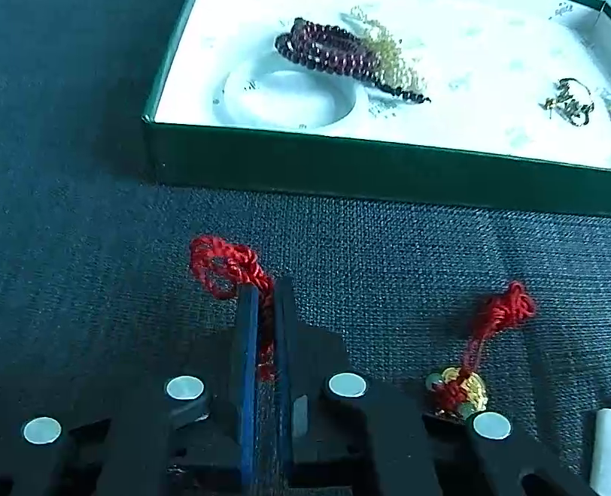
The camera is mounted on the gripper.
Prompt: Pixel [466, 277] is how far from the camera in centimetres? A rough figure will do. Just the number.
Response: 18

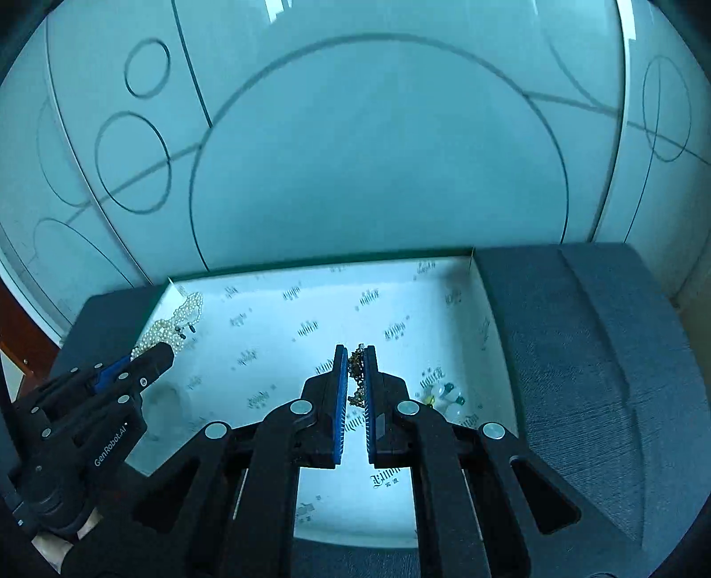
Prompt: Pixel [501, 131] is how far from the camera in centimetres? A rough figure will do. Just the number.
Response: 21

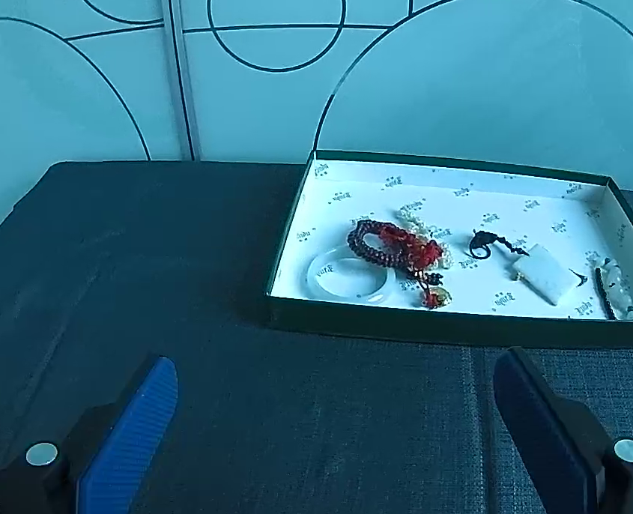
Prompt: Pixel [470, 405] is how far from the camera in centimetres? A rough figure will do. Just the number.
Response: 28

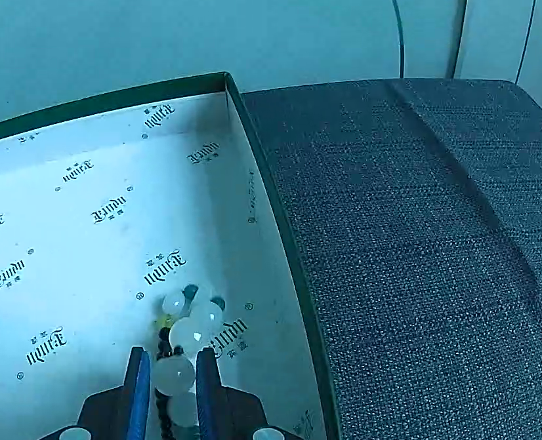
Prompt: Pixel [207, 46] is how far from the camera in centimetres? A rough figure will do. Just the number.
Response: 28

